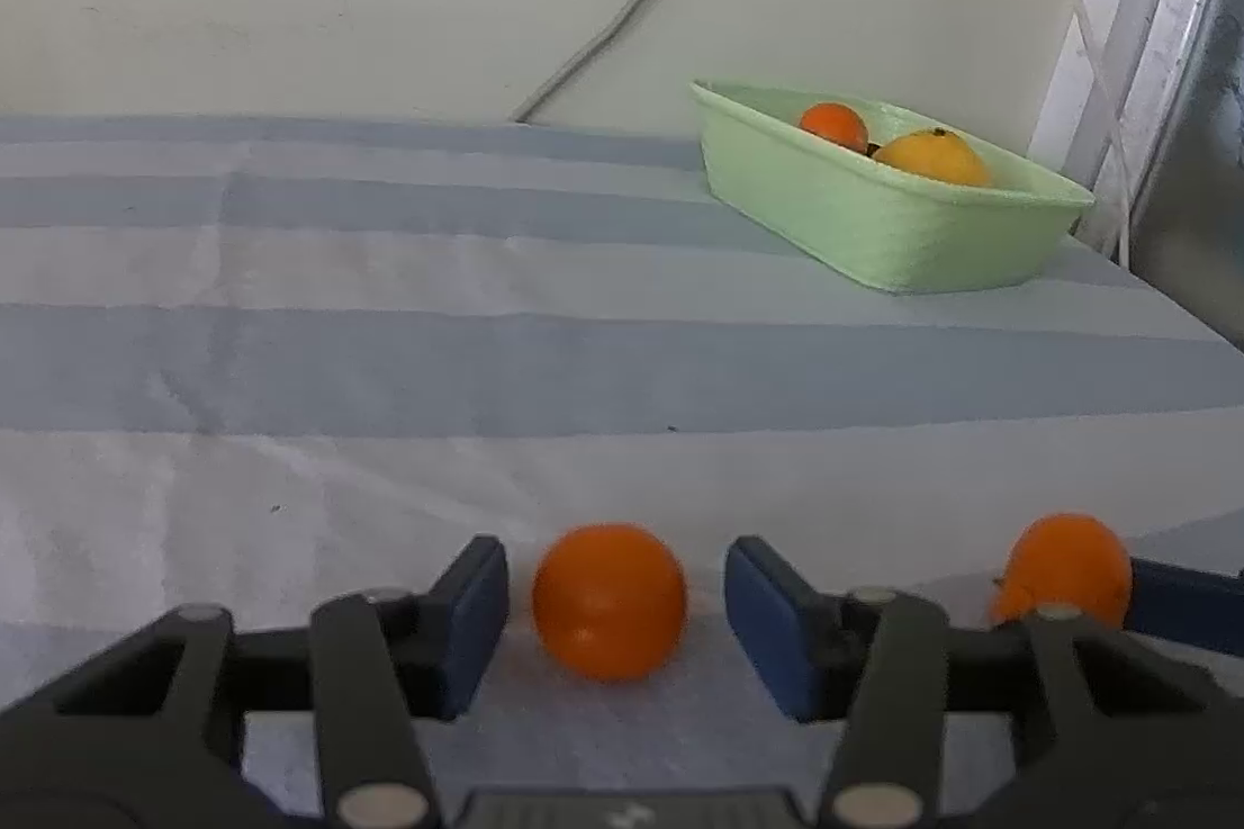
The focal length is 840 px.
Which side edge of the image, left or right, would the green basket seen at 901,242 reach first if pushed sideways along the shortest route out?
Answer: Right.
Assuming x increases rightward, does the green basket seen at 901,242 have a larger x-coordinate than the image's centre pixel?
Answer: Yes.
